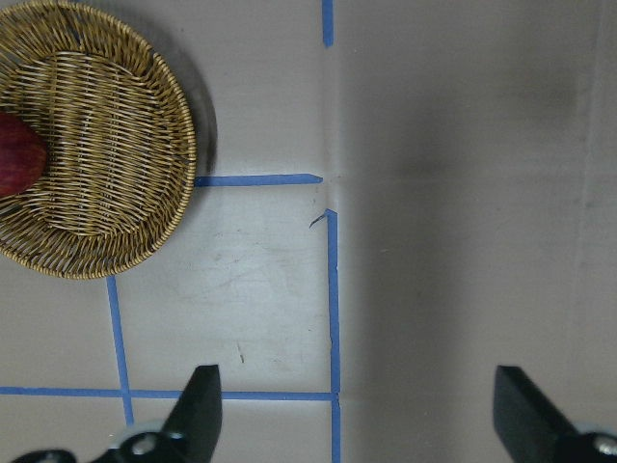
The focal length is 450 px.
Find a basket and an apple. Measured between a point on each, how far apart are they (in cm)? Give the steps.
Basket: at (89, 84), depth ~ 42.6 cm
Apple: at (22, 147), depth ~ 39.8 cm
Offset across the image ~ 7.9 cm
Depth offset = 42.6 - 39.8 = 2.8 cm
Straight-line distance = sqrt(offset across the image**2 + depth offset**2) = sqrt(7.9**2 + 2.8**2) = 8.4 cm
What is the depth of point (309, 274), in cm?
45.5
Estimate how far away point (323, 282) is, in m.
0.455
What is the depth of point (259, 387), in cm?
48.8
